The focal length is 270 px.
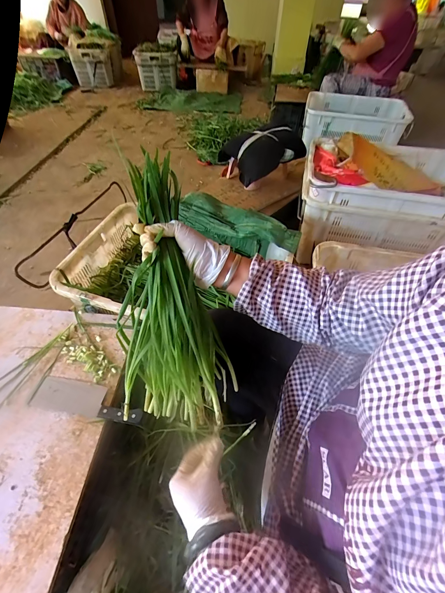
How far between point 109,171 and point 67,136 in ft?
2.13

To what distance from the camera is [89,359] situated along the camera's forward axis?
66.6 cm

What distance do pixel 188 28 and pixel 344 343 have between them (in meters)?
2.50

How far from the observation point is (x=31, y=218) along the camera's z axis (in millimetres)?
1478

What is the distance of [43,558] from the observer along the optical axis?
0.45m

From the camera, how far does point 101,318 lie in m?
0.75

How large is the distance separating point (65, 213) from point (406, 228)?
5.509 ft

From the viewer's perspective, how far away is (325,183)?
3.205 ft

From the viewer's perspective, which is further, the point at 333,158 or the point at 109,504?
the point at 333,158

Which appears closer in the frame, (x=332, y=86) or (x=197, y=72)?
(x=332, y=86)

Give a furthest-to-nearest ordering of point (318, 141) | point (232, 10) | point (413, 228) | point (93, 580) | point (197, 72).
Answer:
point (197, 72) > point (232, 10) > point (318, 141) > point (413, 228) > point (93, 580)

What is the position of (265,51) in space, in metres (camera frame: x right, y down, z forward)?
(0.265, -1.526, 1.692)

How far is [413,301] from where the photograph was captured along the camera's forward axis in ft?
0.90

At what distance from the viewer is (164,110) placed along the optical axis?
218.7 centimetres

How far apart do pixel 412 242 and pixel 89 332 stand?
127.3cm

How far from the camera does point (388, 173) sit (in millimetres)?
1197

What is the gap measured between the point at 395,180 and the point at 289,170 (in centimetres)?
49.7

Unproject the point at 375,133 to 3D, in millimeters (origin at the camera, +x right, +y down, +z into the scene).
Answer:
(981, -1044, 1743)

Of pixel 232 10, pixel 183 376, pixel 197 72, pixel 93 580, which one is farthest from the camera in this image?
pixel 197 72

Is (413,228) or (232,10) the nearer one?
(413,228)

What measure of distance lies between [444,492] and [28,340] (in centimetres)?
83.0

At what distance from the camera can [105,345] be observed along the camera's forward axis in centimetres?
69.5

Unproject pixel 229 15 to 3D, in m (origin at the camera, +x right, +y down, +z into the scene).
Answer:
(0.043, -1.667, 1.608)
